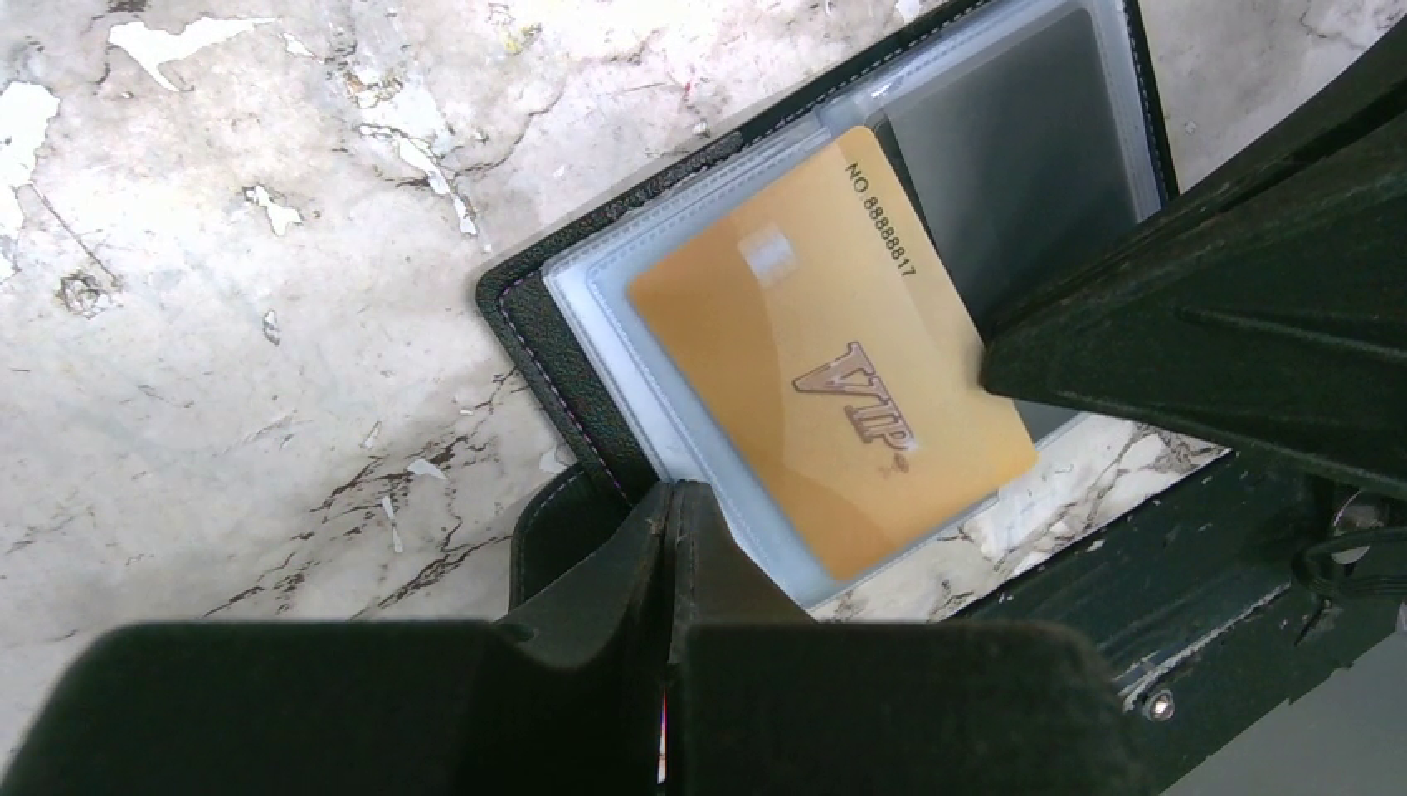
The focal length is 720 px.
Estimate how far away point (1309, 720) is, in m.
0.290
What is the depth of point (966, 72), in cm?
14.3
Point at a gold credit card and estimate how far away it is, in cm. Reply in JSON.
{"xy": [803, 310], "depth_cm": 14.0}
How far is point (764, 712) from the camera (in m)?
0.031
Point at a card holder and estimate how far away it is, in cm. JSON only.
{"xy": [1004, 95], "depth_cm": 14.6}
